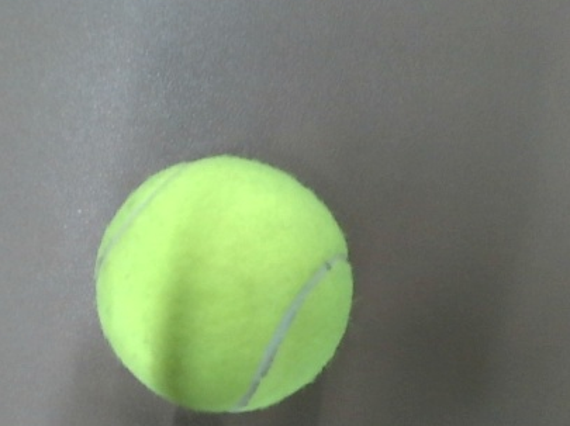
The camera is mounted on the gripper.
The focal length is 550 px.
Q1. Would you mind estimating how wide the tennis ball is? (Unit: cm) Answer in JSON.
A1. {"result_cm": 6}

Q2. Estimate depth: the tennis ball. (Unit: cm) Answer in JSON.
A2. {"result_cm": 12}

